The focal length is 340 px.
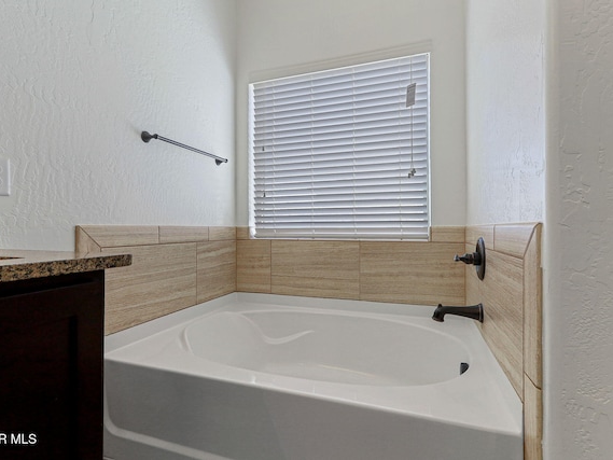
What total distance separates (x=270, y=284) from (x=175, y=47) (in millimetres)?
1413

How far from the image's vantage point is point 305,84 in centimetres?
210

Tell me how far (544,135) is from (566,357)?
1.45ft

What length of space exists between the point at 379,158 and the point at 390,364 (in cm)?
112

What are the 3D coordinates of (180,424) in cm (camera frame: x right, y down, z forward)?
(-41, 64, 110)

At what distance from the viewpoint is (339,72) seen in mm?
2024

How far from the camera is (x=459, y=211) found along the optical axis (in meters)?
1.79

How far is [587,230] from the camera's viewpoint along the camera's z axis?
25.1 inches

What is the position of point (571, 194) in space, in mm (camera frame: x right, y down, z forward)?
(509, -68, 645)

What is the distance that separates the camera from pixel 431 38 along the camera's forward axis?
5.99ft

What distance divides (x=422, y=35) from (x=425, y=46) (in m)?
0.07

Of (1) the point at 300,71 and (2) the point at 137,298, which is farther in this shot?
(1) the point at 300,71

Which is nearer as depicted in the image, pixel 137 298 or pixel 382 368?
pixel 137 298

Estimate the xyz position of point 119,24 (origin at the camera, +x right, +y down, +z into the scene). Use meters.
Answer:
(-0.78, -0.86, 1.39)

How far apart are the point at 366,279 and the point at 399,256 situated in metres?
0.22

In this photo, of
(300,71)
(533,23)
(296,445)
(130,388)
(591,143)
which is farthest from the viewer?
(300,71)

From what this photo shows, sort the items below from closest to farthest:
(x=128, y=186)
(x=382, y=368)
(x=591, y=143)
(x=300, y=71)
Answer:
(x=591, y=143) → (x=128, y=186) → (x=382, y=368) → (x=300, y=71)

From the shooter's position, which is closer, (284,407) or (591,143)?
(591,143)

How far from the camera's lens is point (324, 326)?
187 centimetres

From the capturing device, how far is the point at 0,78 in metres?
1.00

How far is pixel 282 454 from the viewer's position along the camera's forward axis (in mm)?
971

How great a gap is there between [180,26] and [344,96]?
0.96m

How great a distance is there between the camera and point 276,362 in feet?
6.19
